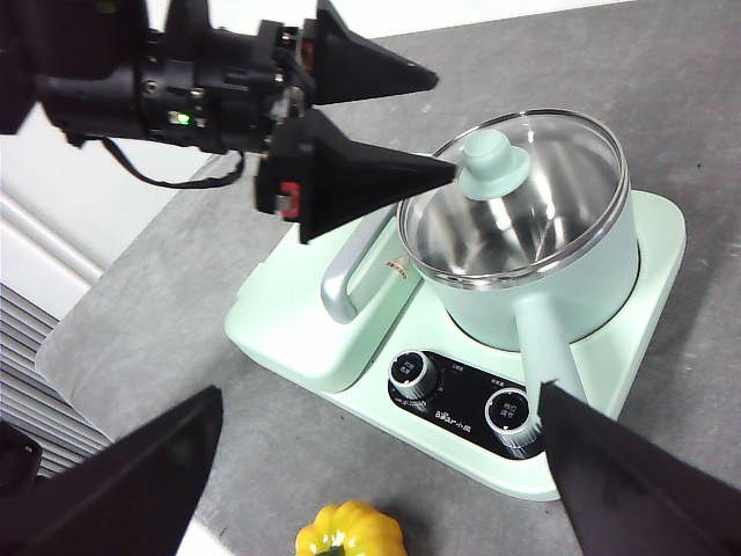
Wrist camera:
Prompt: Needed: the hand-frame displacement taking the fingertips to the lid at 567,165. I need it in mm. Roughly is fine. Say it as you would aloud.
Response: One hundred thirty-one millimetres to the right / twelve millimetres up / two hundred sixty-five millimetres forward

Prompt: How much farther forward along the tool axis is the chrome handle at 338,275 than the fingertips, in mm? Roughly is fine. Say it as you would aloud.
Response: Two hundred eighty-six millimetres

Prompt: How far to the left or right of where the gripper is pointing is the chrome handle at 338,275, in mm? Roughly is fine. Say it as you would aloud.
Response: Thirty-three millimetres to the left

